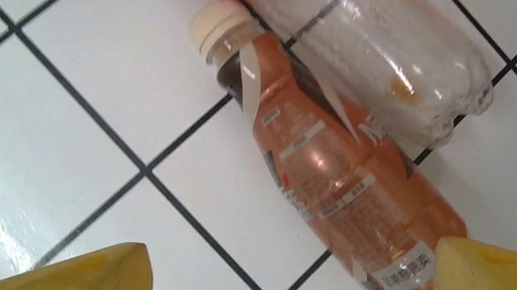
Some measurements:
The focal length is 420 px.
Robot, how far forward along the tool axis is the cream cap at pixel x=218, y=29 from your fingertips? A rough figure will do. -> Estimated 13 centimeters.
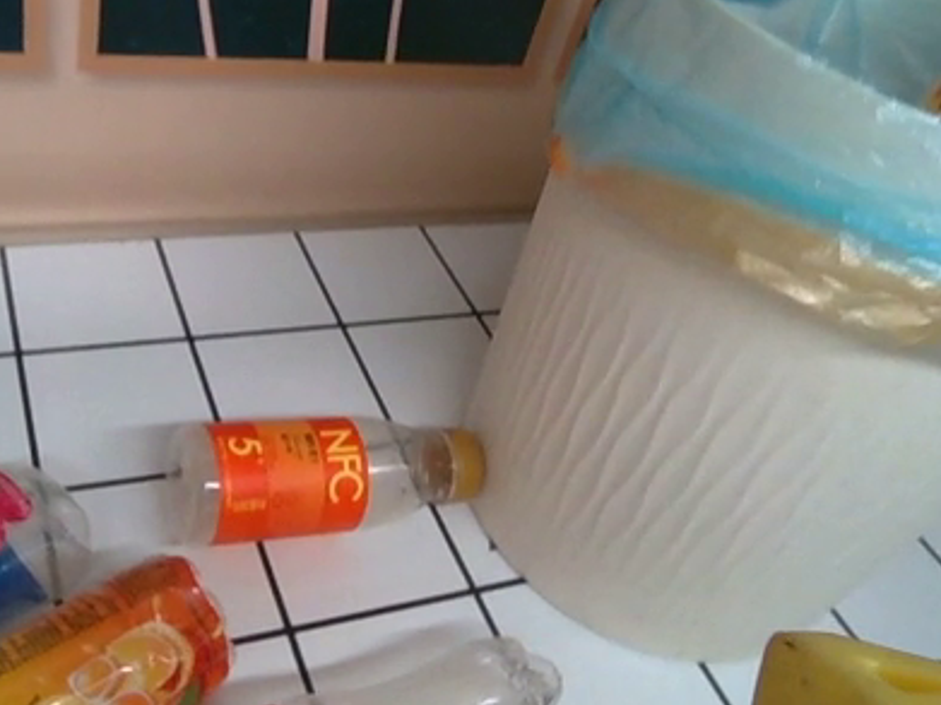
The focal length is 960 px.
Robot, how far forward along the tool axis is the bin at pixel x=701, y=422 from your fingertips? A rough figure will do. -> Estimated 25 centimeters.
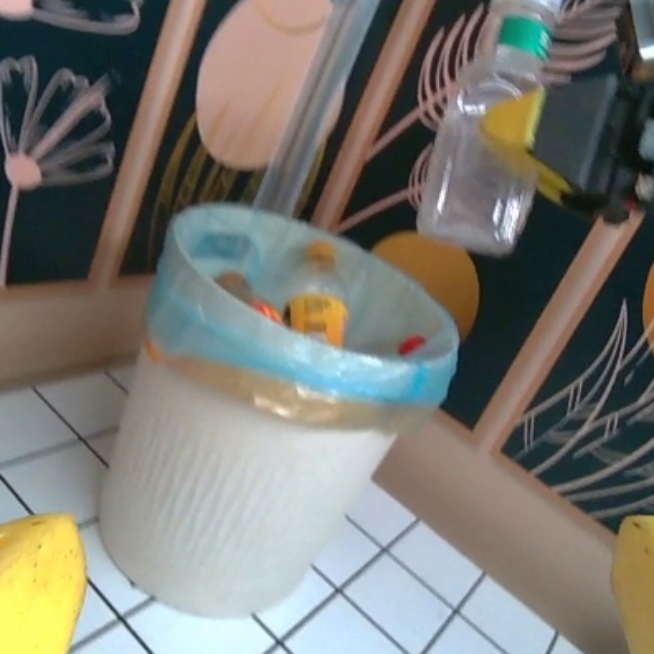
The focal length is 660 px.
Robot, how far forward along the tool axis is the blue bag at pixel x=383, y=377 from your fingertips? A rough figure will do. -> Estimated 33 centimeters.
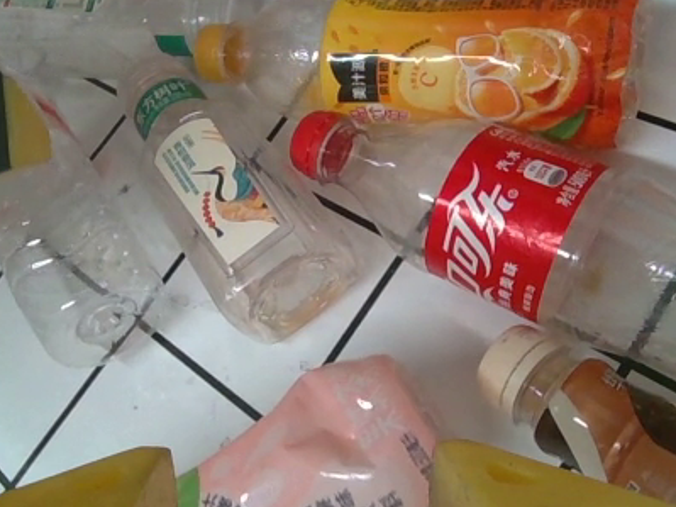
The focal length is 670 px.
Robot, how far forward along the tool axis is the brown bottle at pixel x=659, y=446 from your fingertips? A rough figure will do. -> Estimated 8 centimeters.
